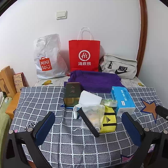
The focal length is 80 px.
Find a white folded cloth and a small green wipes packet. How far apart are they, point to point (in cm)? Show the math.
White folded cloth: pixel (89, 98), depth ≈ 29.5 cm
Small green wipes packet: pixel (109, 102), depth ≈ 30.2 cm
Offset in the image plane ≈ 7.8 cm
Depth offset = 30.2 − 29.5 = 0.7 cm
Straight-line distance = √(offset in the image plane² + depth offset²) = √(7.8² + 0.7²) = 7.8 cm
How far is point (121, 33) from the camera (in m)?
0.561
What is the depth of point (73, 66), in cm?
59.8
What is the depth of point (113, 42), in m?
0.616
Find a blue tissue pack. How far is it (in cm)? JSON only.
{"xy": [122, 100], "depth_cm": 33.1}
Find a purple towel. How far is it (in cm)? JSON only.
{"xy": [93, 80], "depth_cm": 55.4}
